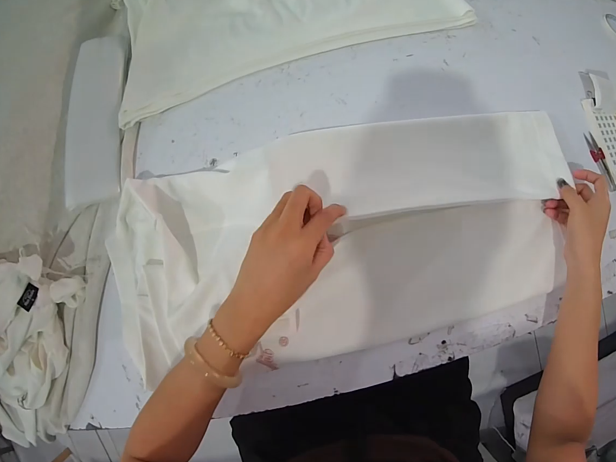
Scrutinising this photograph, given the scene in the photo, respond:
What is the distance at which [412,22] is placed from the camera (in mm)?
428

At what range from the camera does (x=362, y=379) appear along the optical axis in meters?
0.363

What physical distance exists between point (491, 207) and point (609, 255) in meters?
0.227

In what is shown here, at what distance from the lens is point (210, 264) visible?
39.5cm

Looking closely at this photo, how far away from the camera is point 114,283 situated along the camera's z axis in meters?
0.414

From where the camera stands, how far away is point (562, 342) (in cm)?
27.5

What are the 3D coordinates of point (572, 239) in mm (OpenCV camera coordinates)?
(299, 4, 293)

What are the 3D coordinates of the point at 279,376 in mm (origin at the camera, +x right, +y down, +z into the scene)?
(-40, 173, 377)

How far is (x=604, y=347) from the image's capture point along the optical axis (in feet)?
2.926

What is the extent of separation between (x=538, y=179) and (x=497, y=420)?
1.078 m

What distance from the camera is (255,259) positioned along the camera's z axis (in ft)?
0.992

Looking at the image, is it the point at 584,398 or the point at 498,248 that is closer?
the point at 584,398

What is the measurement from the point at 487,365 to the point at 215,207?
3.705 ft

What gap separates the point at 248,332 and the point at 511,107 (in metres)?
0.451

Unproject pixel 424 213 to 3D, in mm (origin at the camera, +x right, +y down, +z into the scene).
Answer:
(133, -22, 369)

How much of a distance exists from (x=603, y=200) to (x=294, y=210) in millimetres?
365

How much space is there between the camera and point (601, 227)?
0.275 m

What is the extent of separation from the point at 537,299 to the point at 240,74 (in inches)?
20.41

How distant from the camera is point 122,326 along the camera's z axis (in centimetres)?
40.3
